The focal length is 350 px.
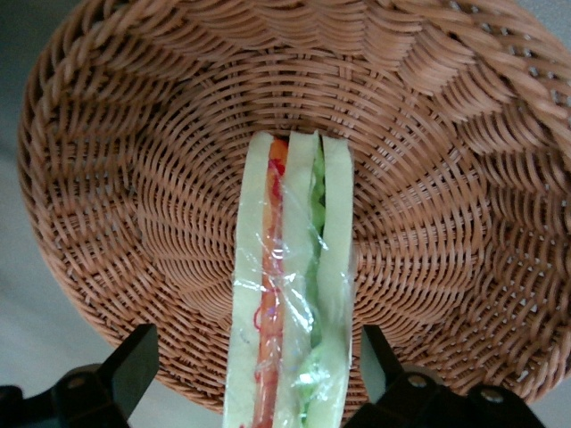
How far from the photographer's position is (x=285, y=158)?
157mm

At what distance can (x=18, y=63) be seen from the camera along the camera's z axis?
0.202 meters

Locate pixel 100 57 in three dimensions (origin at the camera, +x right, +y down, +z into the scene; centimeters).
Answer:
(-7.8, -6.7, 14.2)

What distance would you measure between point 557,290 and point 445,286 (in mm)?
60

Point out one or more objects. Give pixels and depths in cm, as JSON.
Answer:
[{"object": "sandwich", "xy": [290, 322], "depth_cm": 14.1}]

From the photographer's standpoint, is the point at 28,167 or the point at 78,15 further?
the point at 28,167

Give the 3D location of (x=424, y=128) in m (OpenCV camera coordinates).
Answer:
(0.064, -0.042, 0.162)

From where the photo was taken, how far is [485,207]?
0.174 m

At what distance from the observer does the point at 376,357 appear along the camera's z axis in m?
0.122

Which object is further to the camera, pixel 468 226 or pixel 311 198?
pixel 468 226

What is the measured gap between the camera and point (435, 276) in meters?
0.201

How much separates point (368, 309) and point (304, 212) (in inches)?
4.33

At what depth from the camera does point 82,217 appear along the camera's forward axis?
0.680 feet

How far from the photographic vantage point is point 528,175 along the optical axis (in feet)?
0.464

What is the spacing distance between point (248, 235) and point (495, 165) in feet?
0.382

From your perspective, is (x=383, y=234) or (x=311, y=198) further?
(x=383, y=234)

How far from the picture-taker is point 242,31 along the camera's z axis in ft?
0.467

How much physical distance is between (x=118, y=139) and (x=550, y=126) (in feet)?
0.657
